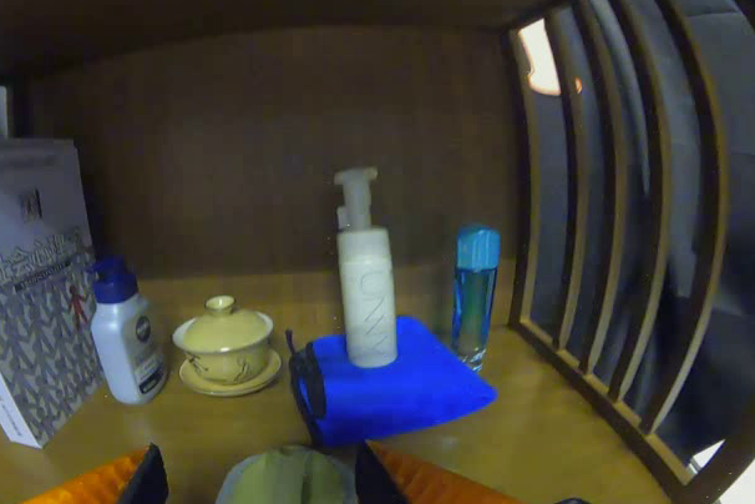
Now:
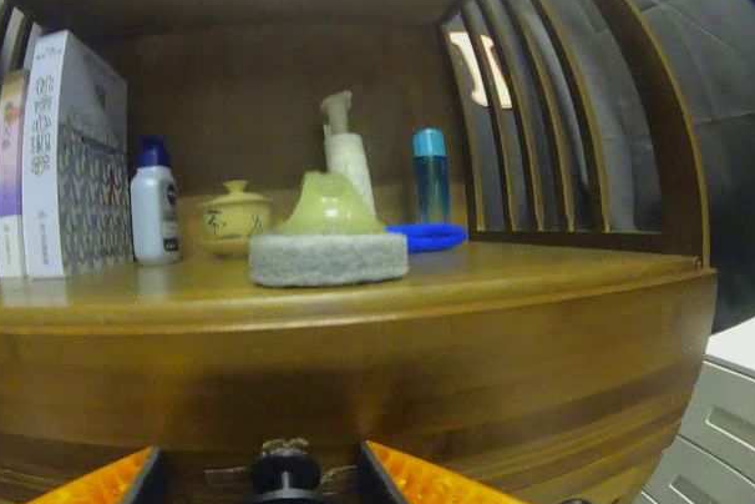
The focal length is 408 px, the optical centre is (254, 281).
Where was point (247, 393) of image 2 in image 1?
out of view
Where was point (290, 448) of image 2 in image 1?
out of view
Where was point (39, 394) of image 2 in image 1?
out of view
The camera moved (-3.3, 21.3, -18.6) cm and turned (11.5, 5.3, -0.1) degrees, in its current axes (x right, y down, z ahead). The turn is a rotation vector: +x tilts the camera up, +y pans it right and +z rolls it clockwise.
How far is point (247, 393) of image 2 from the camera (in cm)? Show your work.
In image 1: out of view, so can't triangulate
Estimated depth ≈ 14.0 cm
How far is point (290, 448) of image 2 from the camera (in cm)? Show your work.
In image 1: out of view, so can't triangulate
Estimated depth ≈ 14.0 cm
